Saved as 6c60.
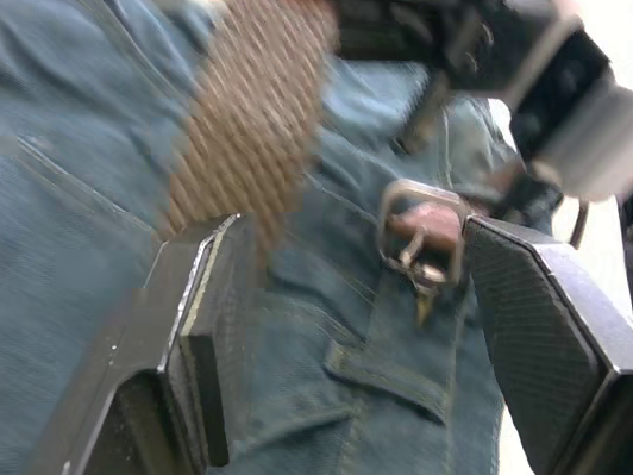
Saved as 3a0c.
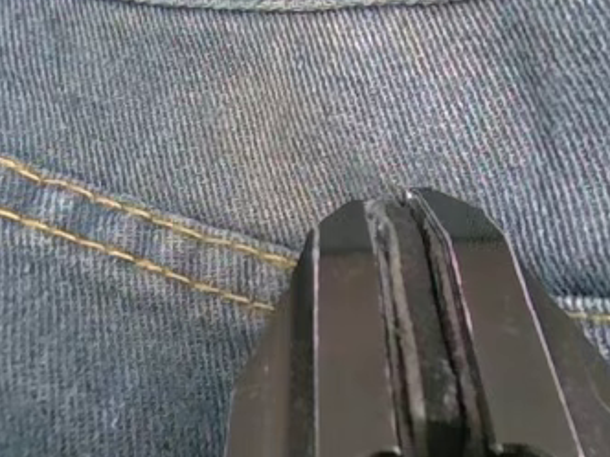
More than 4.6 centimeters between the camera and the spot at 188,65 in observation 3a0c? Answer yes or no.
Yes.
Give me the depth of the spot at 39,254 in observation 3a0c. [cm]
The depth at the spot at 39,254 in observation 3a0c is 11 centimeters.
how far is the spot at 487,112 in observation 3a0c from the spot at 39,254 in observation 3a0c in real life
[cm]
distance from the spot at 39,254 in observation 3a0c to the spot at 487,112 in observation 3a0c is roughly 7 centimeters
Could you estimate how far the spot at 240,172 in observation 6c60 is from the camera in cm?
The camera is separated from the spot at 240,172 in observation 6c60 by 10 centimeters.
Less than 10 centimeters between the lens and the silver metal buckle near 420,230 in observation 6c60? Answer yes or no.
No.
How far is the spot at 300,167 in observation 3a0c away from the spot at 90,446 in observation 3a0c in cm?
A string stretched from the spot at 300,167 in observation 3a0c to the spot at 90,446 in observation 3a0c would measure 5 centimeters.
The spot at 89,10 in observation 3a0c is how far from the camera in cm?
From the look of it, the spot at 89,10 in observation 3a0c is 11 centimeters from the camera.
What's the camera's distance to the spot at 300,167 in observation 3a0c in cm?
The distance between the lens and the spot at 300,167 in observation 3a0c is 10 centimeters.
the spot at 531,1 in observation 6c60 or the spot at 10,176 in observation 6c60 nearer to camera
When the spot at 531,1 in observation 6c60 and the spot at 10,176 in observation 6c60 are compared by distance to the camera, the closer is the spot at 531,1 in observation 6c60.
